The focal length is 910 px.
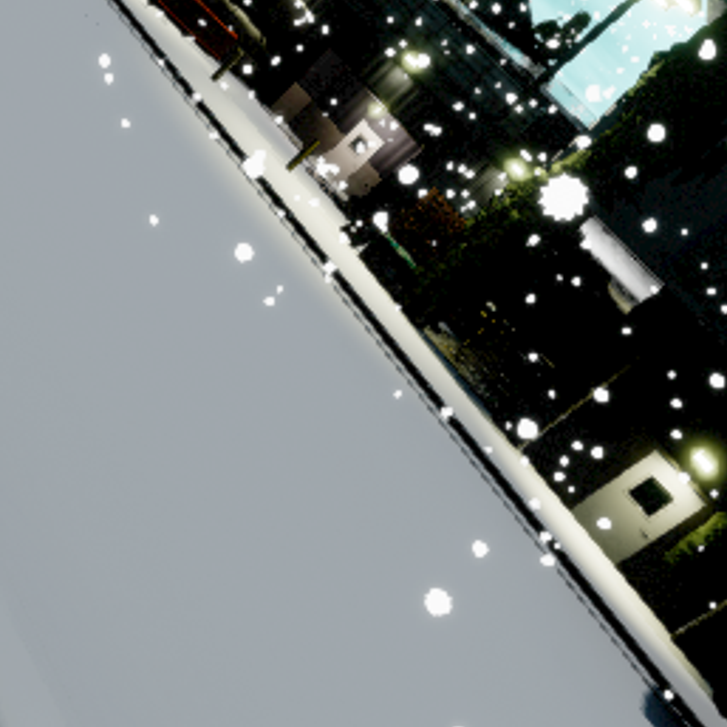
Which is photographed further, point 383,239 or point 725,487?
point 383,239

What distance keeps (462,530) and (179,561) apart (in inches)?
322

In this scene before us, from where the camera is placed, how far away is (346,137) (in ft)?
124

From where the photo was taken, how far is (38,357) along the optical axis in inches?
250

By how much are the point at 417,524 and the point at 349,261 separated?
1173 cm

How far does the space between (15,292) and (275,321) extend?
22.0 feet

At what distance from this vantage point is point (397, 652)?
8.40m

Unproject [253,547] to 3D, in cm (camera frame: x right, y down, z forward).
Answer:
(-93, 147, 733)

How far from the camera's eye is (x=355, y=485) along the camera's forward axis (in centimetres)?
1090

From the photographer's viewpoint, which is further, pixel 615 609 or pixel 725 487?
pixel 725 487

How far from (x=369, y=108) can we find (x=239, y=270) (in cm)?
2573

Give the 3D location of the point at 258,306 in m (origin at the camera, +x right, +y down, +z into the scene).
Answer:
(-1.58, -0.84, 13.07)

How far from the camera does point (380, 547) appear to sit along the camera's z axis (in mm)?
10075

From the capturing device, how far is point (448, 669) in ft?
30.4

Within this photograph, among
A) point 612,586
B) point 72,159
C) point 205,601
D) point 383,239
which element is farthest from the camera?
point 383,239

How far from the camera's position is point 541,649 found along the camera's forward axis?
12.8 meters

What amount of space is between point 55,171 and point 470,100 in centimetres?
2673

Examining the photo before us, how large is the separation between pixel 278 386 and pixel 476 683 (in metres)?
3.89

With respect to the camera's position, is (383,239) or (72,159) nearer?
(72,159)

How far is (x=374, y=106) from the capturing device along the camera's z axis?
37536 millimetres

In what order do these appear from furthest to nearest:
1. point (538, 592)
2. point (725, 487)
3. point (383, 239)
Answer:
point (383, 239) > point (725, 487) > point (538, 592)

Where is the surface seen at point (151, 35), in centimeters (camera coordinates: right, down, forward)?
(-549, -848, 2238)

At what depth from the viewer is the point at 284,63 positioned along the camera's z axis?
3679 cm
